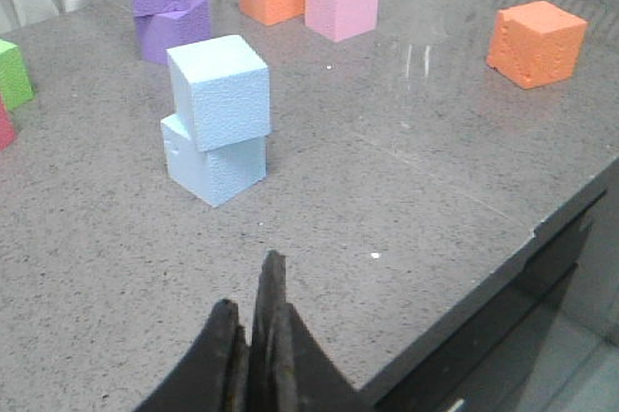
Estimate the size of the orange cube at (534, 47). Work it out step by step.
Real size ~ 9.1 cm
Edges: (524, 86), (547, 2)
Size in the image = sqrt((547 - 524)**2 + (86 - 2)**2) = 87 px
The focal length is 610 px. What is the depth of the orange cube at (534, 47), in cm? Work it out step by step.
Depth = focal length * real size / size in the image = 610 * 9.1 / 87 = 63.8 cm
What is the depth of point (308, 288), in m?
0.434
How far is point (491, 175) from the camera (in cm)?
52.2
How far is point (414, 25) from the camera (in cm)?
74.4
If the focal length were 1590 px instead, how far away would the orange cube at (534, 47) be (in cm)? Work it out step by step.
Depth = focal length * real size / size in the image = 1590 * 9.1 / 87 = 166.3 cm
